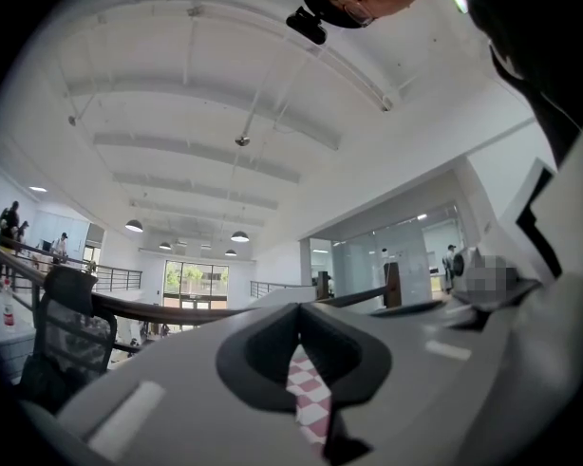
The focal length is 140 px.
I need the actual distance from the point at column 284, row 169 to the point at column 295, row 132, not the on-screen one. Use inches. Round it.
roughly 42 in

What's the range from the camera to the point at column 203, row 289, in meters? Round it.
roughly 4.77 m

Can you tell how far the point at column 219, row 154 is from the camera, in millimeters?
roughly 2705 mm

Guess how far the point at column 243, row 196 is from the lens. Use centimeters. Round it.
roughly 413 cm

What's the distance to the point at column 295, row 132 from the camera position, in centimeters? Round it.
roughly 231 cm

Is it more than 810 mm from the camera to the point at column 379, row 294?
yes

